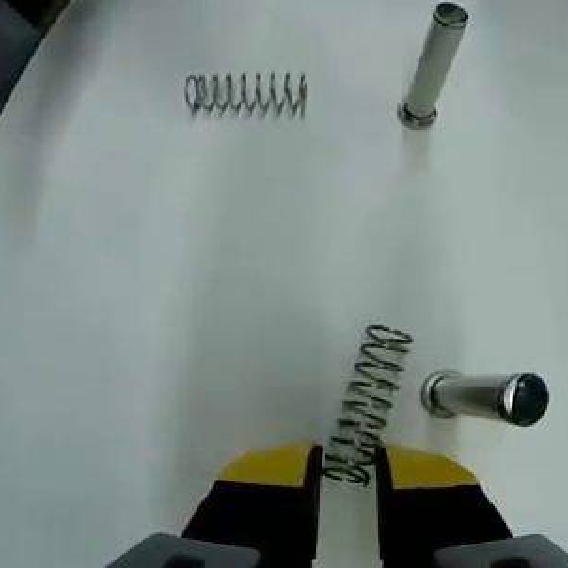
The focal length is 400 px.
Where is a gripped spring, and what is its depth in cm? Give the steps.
Location: (367, 405)
Endpoints: (343, 398), (390, 413)
Size in the image = √((390 − 343)² + (413 − 398)²) = 49 px
Real size ≈ 1.7 cm
Depth = focal length × real size ÷ size in the image = 400 × 1.7 ÷ 49 = 13.9 cm
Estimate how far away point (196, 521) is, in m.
0.069
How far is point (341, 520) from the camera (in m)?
0.117
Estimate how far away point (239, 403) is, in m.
0.126
